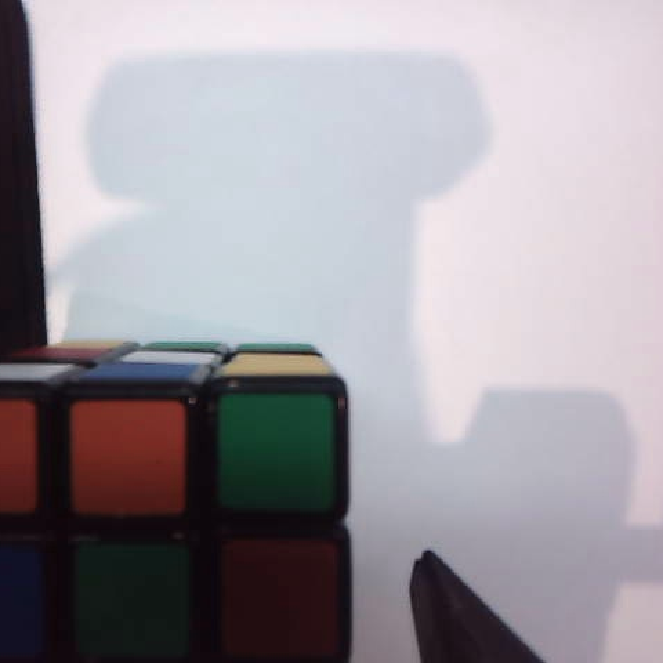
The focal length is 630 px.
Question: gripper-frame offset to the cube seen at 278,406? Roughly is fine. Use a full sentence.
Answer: To land the fingertips on the cube seen at 278,406, translate the gripper 1cm to the right, 3cm up and 0cm forward.

